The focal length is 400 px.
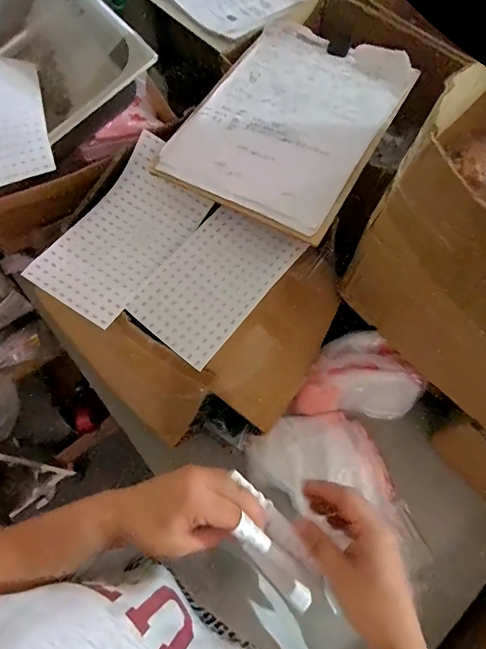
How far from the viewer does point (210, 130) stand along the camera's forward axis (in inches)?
19.59

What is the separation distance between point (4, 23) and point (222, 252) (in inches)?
18.83

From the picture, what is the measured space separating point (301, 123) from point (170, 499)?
0.459 meters

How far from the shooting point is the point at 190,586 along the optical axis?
1.226 feet

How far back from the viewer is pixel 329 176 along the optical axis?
476 millimetres

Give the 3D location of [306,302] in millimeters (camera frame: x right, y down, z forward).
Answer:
(79, -27, 497)

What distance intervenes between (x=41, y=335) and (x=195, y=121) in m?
0.450

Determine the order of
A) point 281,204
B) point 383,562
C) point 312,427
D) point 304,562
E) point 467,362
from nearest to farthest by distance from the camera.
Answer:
point 383,562
point 304,562
point 281,204
point 467,362
point 312,427

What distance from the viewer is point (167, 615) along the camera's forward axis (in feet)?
0.944

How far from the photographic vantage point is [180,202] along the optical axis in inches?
20.08

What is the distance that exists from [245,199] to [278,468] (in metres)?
0.360

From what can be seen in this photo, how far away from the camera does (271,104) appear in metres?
0.516

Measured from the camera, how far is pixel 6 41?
588 mm

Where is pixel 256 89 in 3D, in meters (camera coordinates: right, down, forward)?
(0.017, -0.310, 0.526)

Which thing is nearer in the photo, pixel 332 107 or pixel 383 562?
pixel 383 562

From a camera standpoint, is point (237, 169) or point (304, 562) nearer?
point (304, 562)

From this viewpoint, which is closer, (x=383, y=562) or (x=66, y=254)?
(x=383, y=562)

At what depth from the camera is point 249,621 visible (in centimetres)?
37.4

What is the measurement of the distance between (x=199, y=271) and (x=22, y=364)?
41.1 centimetres

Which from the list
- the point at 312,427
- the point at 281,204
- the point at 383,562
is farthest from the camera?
the point at 312,427

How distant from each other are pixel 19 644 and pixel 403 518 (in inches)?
18.42

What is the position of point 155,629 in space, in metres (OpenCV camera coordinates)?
(-0.058, 0.203, 0.266)

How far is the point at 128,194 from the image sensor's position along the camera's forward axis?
0.514 m
